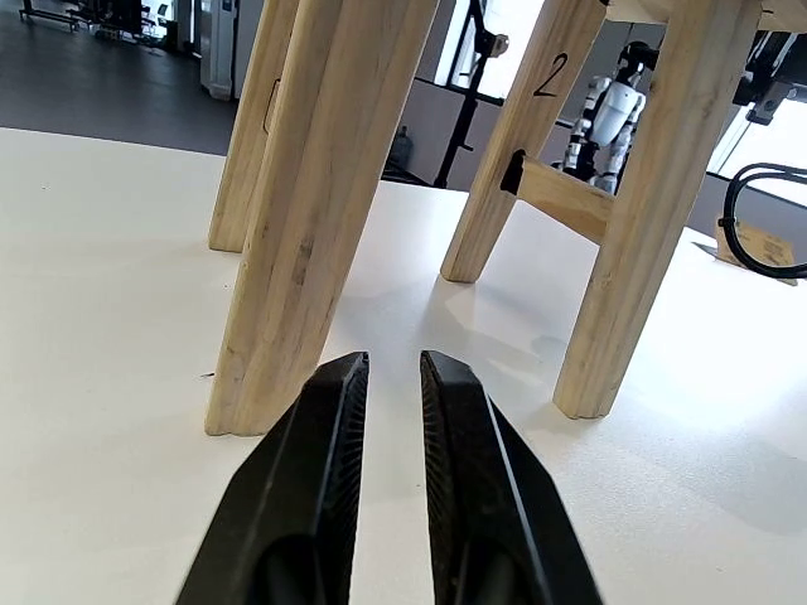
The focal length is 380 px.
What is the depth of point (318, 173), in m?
0.12
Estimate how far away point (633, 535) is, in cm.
17.3
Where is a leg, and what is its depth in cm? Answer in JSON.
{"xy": [710, 32], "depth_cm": 15.8}
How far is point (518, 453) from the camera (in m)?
0.07
